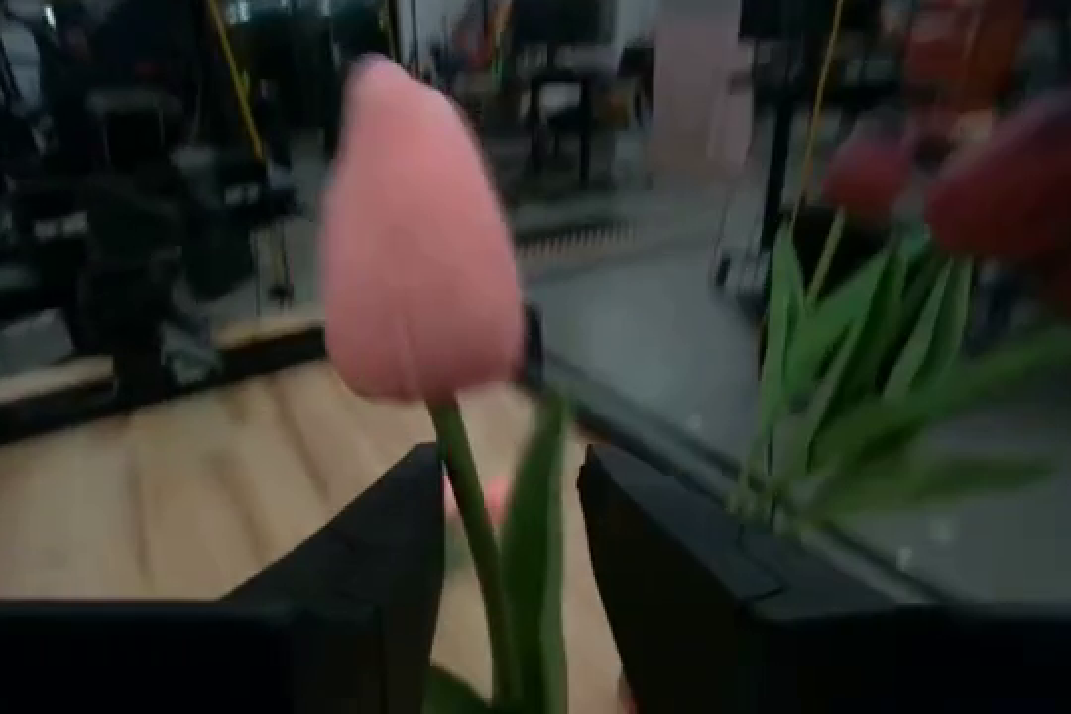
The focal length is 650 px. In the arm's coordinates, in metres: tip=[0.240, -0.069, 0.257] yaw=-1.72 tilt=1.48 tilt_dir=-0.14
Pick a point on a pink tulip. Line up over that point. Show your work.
Pink tulip: at (419, 270)
Going straight down, the gripper lands at: (520, 468)
Gap right in the picture ≈ -0.013 m
Gap up in the picture ≈ 0.007 m
Picture right, in the arm's axes = (cos(yaw), sin(yaw)) = (cos(-1.72), sin(-1.72)) = (-0.149, -0.989)
Picture up, in the arm's axes = (-sin(yaw), cos(yaw)) = (0.989, -0.149)
Move = gap right × picture right + gap up × picture up = -0.013 × (-0.149, -0.989) + 0.007 × (0.989, -0.149) = (0.009, 0.012) m
New position = tip + move = (0.240, -0.069) + (0.009, 0.012) = (0.249, -0.057) m
Length of the move = √(0.009² + 0.012²) = 0.015 m
Lined up before the move (within 0.02 m)? 0.015 < 0.02, so yes
